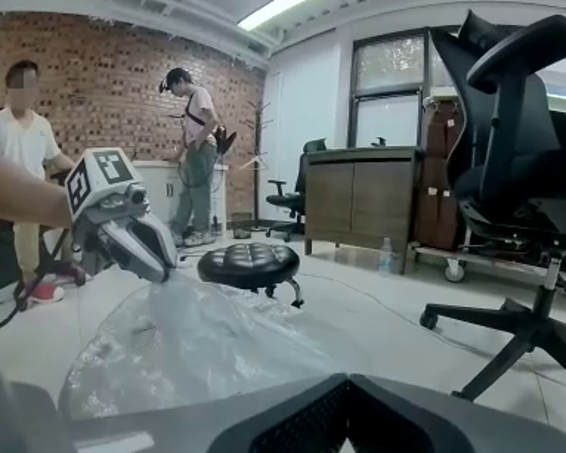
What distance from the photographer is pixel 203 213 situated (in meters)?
2.299

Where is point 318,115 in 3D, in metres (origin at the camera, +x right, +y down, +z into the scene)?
(0.379, -1.382, 2.704)

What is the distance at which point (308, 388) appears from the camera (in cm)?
8.2

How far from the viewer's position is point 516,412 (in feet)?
0.629

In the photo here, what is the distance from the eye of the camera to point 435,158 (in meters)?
1.021

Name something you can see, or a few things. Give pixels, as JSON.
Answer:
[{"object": "bag", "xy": [175, 337]}]

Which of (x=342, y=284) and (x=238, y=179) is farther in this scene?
(x=238, y=179)

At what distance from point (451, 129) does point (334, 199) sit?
32.58 inches

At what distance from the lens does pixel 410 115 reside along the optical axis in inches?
85.70

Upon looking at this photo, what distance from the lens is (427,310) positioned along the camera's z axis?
0.578m

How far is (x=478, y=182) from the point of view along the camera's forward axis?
0.348m

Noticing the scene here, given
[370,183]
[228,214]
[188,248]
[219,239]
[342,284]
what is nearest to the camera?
[342,284]

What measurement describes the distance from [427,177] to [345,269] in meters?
0.729

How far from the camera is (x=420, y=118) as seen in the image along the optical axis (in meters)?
2.075

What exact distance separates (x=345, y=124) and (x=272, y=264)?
2.548 m

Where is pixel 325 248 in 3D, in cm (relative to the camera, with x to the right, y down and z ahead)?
(36.4, 18.7, 190.8)

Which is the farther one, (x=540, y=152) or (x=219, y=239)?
(x=219, y=239)

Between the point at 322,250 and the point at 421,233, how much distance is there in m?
0.898
